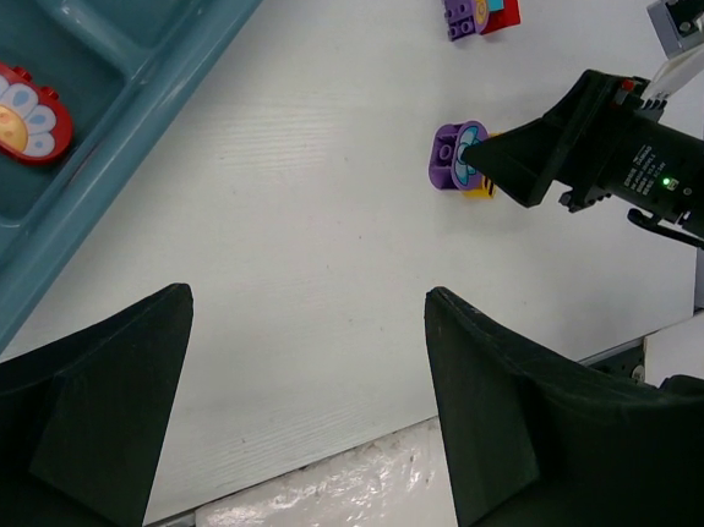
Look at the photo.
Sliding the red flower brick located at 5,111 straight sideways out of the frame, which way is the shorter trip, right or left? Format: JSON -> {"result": "left"}
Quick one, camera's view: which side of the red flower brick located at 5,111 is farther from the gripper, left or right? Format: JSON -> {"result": "left"}
